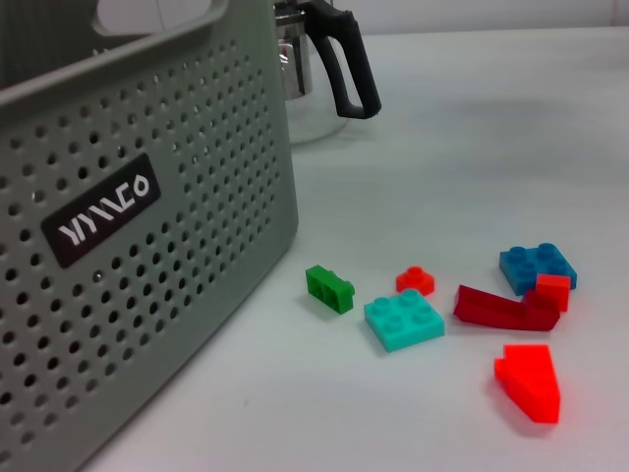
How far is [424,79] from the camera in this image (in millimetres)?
689

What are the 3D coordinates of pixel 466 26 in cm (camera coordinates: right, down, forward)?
(22.7, -30.8, 86.7)

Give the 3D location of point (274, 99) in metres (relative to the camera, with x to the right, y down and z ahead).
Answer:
(-0.019, -0.081, 0.345)

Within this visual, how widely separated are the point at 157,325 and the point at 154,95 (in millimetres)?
103

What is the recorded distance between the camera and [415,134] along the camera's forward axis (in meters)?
0.549

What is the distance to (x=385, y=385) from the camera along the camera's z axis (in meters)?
0.280

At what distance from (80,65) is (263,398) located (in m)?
0.166

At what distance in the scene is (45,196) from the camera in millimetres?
216

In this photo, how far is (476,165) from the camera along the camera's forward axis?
47.3cm

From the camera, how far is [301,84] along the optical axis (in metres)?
0.558

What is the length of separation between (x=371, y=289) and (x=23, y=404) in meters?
0.193

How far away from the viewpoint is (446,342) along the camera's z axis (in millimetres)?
300

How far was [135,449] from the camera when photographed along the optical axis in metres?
0.269

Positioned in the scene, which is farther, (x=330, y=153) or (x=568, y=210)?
(x=330, y=153)

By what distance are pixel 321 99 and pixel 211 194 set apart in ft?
1.163

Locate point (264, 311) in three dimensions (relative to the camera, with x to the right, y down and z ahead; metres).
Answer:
(-0.025, 0.041, 0.345)

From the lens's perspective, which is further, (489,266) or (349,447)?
(489,266)

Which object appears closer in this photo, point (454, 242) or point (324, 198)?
point (454, 242)

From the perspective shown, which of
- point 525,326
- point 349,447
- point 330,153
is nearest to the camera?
point 349,447

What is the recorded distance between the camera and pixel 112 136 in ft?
0.781

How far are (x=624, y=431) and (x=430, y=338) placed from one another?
0.093 meters

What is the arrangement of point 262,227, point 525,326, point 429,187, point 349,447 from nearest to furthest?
point 349,447 < point 525,326 < point 262,227 < point 429,187

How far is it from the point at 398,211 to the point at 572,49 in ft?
1.394
